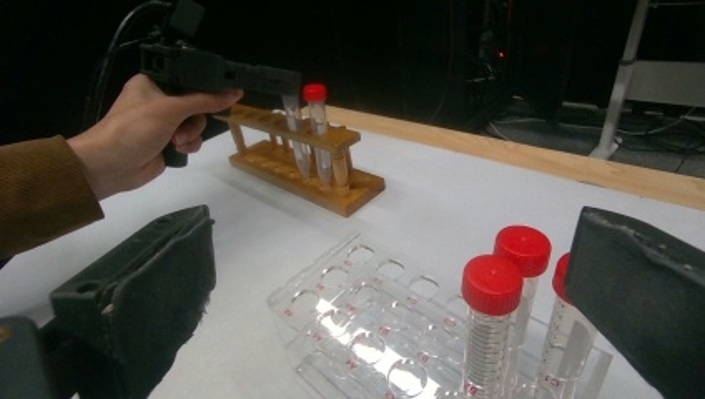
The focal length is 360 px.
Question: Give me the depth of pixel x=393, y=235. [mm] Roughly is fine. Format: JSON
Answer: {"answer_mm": 352}

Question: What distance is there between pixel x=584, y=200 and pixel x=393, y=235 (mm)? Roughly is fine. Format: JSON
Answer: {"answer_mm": 193}

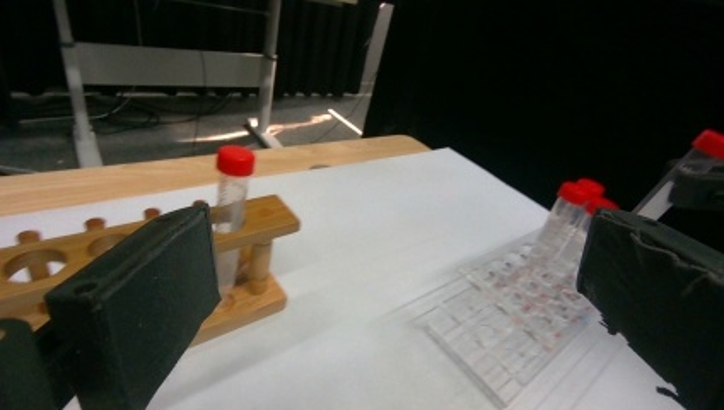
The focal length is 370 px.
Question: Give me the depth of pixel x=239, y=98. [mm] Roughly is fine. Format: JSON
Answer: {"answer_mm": 2176}

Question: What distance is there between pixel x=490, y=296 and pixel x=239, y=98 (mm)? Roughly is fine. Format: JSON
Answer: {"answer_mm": 2196}

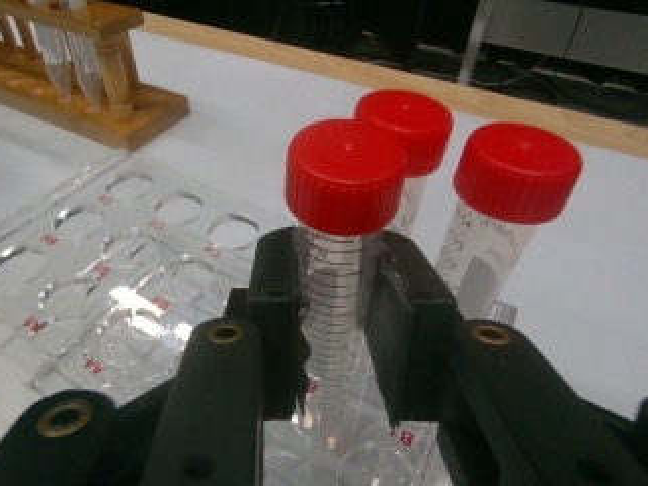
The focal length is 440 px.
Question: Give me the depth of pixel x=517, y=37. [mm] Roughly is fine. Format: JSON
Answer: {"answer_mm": 1472}

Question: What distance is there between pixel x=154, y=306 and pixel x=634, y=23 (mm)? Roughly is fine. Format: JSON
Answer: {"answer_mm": 1627}

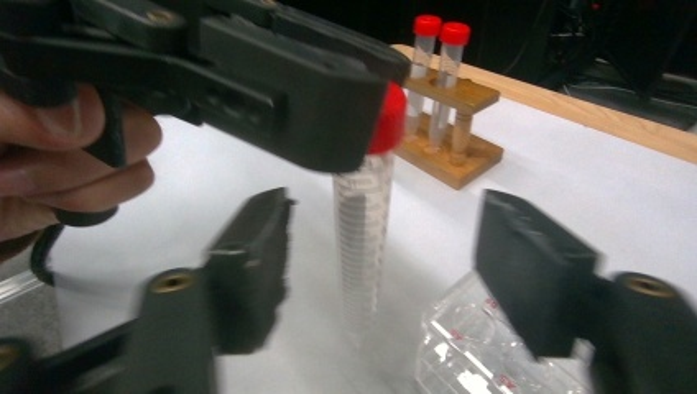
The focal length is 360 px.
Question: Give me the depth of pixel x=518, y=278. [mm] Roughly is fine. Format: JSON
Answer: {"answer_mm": 94}

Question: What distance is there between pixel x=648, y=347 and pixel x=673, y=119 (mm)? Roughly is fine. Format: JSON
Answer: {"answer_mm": 1887}

